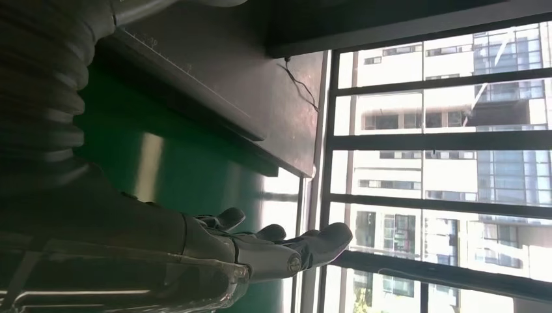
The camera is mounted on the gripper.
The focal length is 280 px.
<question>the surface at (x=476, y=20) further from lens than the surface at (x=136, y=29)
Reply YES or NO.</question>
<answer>YES.</answer>
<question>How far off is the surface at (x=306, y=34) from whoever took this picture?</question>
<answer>15.1 inches.</answer>
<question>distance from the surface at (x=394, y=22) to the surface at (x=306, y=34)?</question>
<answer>4.4 inches.</answer>
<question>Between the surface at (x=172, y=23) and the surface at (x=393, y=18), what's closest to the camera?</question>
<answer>The surface at (x=172, y=23).</answer>
